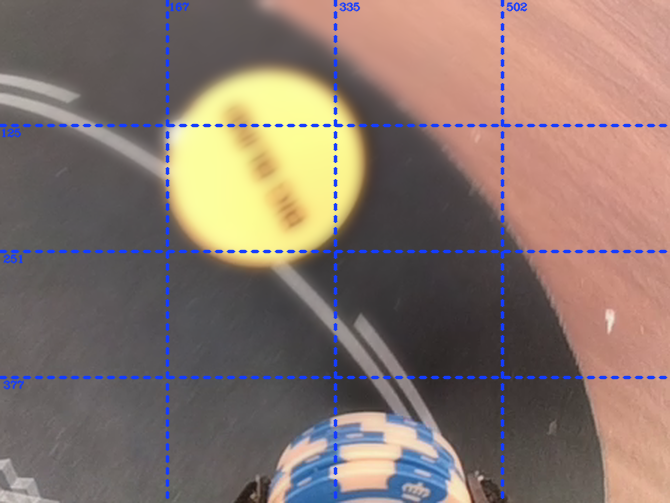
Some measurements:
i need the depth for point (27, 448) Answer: Approximately 0.121 m
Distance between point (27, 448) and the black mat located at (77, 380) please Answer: Approximately 0.035 m
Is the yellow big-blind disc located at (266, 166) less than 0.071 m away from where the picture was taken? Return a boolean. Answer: False
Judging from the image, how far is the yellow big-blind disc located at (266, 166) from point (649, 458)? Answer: Approximately 0.158 m
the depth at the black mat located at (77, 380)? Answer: Approximately 0.121 m
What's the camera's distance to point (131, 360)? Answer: Approximately 0.121 m
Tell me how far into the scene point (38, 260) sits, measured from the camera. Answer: Approximately 0.119 m
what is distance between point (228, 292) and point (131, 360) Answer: Approximately 0.034 m
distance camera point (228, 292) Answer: Approximately 0.121 m
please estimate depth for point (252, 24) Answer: Approximately 0.118 m
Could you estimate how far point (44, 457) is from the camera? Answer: Approximately 0.122 m
